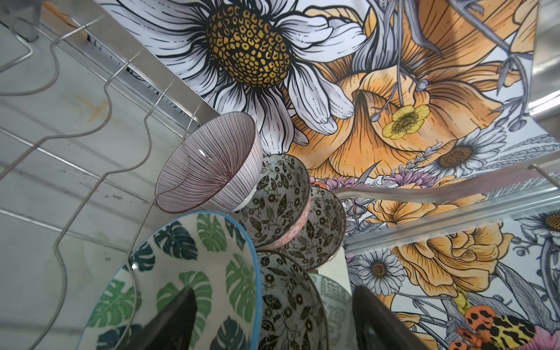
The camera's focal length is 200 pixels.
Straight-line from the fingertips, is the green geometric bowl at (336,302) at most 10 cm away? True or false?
False
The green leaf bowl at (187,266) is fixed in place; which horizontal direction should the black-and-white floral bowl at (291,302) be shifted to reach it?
left
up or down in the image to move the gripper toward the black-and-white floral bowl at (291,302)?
down
